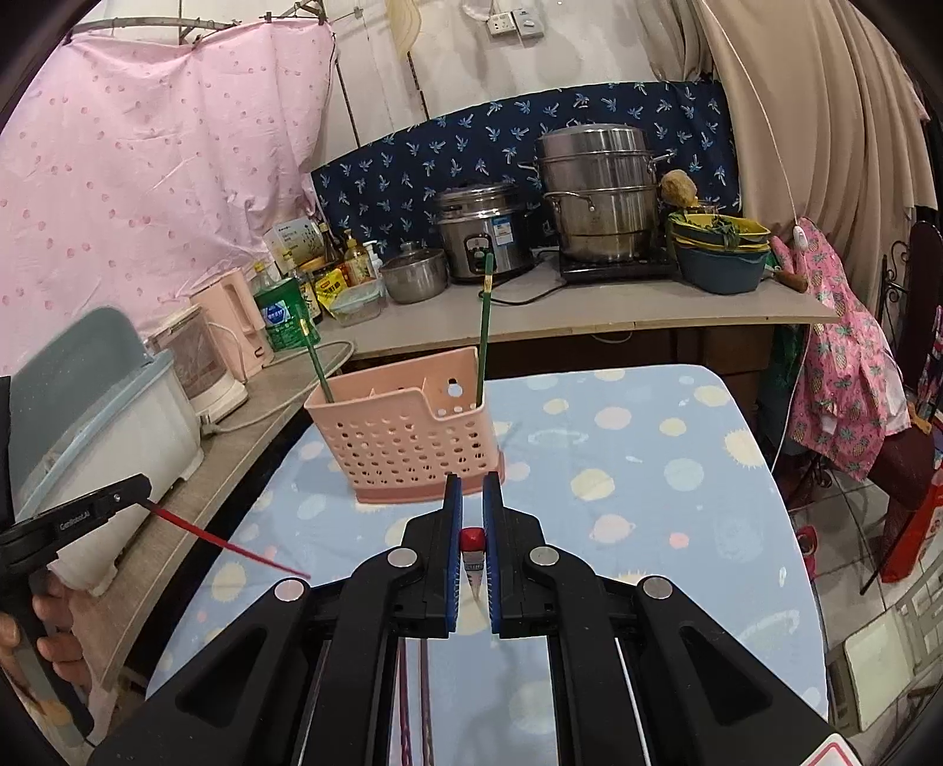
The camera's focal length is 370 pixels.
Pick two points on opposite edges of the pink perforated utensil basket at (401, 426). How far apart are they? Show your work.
Real size ≈ 15.8 cm
Edges: (388, 365), (419, 500)
Size in pixels = √((419 − 388)² + (500 − 365)²) = 139 px
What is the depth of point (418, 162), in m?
1.012
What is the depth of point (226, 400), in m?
0.595
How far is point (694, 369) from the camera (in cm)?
48.5
